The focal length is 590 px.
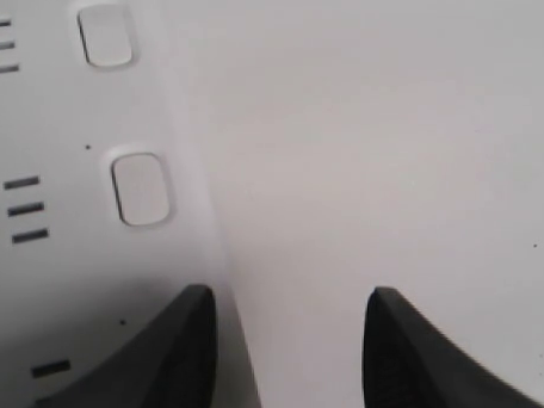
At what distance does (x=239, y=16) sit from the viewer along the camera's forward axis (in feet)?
0.64

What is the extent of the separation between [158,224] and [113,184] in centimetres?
1.4

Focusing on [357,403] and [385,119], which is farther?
[385,119]

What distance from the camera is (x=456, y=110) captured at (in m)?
0.20

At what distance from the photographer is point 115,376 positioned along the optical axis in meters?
0.08

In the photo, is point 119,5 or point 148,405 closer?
point 148,405

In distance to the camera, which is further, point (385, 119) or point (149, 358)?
point (385, 119)

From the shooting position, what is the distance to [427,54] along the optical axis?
20.4 cm

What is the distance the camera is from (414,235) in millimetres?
183

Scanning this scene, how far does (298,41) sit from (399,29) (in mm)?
37

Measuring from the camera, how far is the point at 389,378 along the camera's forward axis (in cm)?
10.5

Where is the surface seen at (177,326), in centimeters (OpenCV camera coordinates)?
(-1.6, 2.1, 10.2)

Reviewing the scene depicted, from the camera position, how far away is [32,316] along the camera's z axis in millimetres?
129

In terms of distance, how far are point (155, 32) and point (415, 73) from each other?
9.2cm

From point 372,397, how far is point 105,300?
0.06m

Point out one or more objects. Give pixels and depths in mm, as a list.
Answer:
- strip (10,125): 140 mm

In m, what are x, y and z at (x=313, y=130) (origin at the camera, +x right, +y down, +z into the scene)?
(0.013, -0.024, 0.187)

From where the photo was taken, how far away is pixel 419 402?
8.5 centimetres
